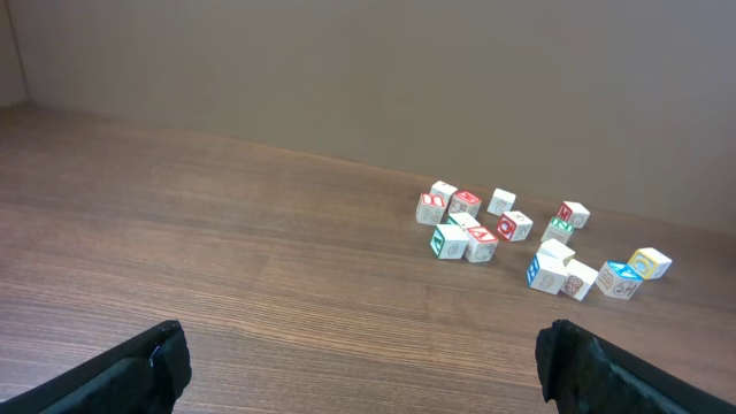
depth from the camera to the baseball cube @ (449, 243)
422 mm

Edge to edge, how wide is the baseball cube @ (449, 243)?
42 mm

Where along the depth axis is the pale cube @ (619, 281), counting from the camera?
421 mm

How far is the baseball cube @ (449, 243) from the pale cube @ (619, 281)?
199 mm

